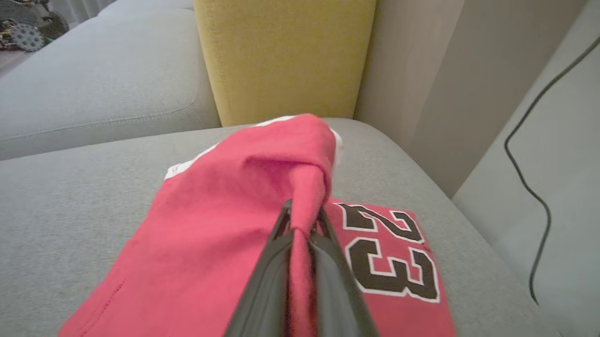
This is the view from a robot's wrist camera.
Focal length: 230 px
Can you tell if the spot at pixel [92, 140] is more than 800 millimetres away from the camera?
No.

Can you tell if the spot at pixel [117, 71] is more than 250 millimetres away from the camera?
Yes.

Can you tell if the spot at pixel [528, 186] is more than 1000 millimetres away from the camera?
No.

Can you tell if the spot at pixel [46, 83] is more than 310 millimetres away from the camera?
Yes.

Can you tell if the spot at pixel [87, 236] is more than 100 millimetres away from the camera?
Yes.

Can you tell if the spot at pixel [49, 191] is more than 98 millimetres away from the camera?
Yes.

